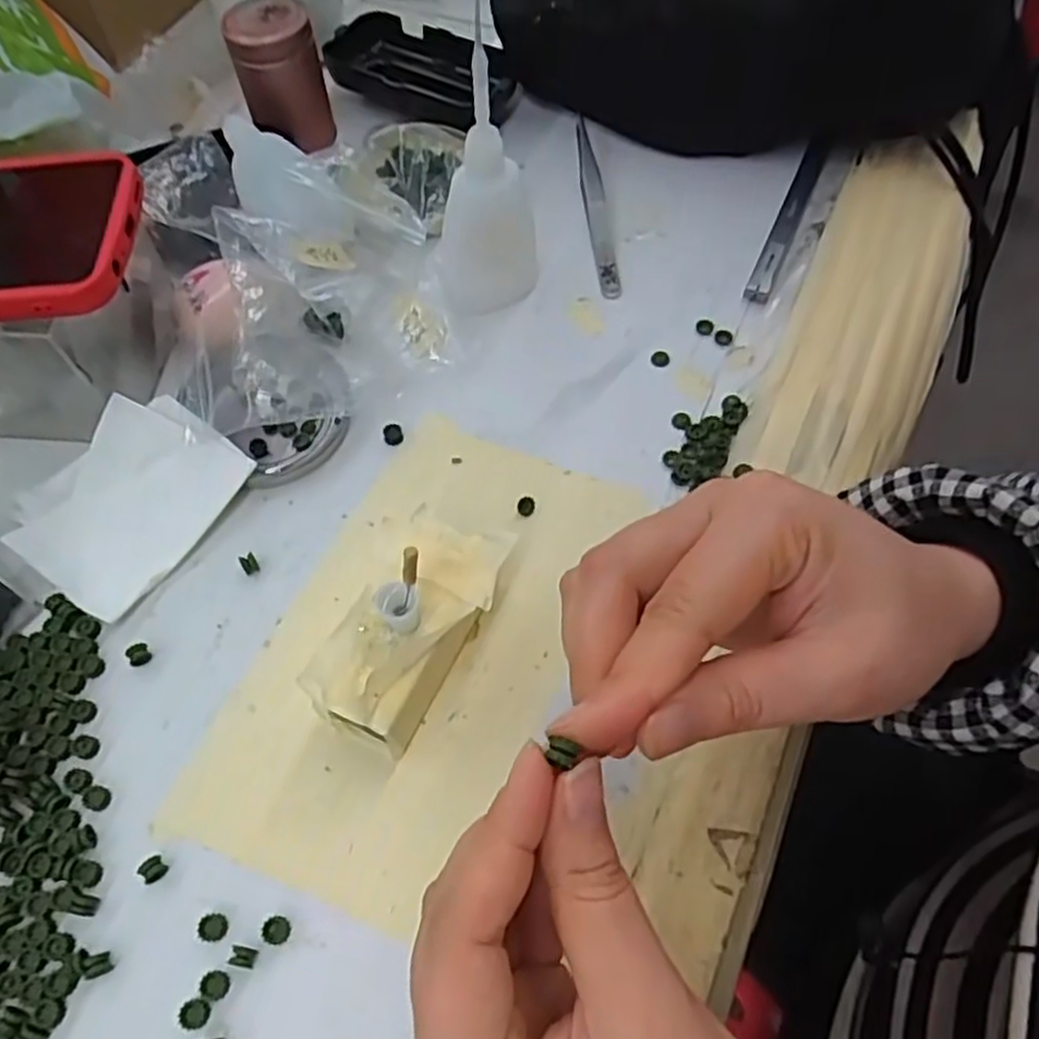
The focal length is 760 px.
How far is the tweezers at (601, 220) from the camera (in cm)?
39.8
